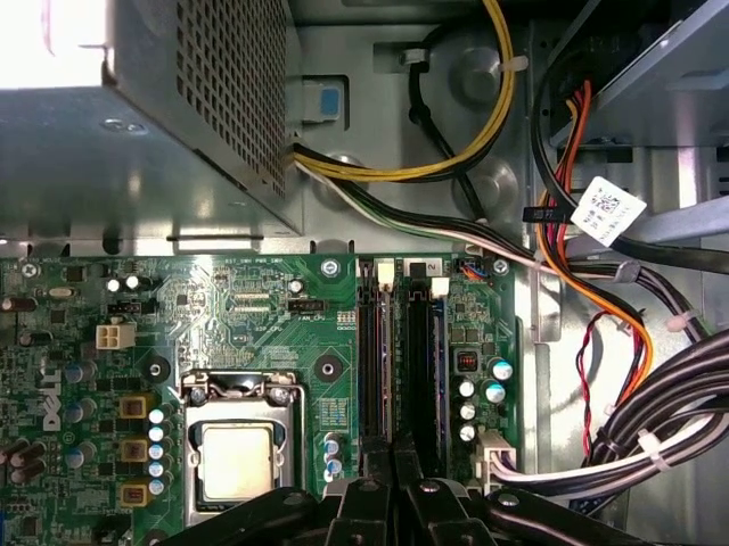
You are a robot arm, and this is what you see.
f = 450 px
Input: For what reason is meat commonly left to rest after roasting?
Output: Resting allows the juices to redistribute, so that less liquid is lost when the meat is carved.
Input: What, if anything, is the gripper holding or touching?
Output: The gripper is not clearly holding anything, although its tips overlap the lower ends of the memory slots in the view, so contact cannot be confirmed.
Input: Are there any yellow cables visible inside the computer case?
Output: Yes, there are.
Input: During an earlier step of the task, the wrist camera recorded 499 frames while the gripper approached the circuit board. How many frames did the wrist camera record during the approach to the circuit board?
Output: The wrist camera recorded 499 frames during the approach.
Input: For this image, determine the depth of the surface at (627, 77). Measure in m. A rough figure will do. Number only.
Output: 0.14
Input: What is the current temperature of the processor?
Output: The temperature of the processor cannot be determined from the photo.
